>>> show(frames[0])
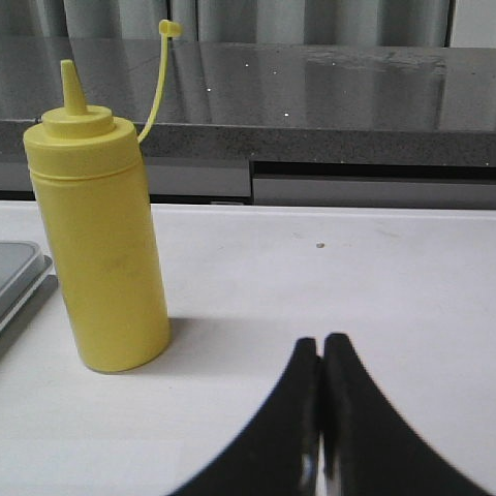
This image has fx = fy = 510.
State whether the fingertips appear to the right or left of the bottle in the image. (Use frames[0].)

Right

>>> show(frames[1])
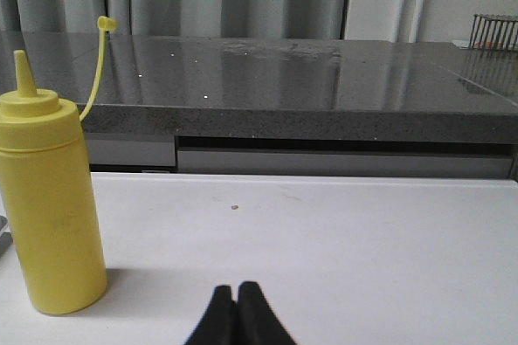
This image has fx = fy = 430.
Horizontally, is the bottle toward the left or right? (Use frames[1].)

Left

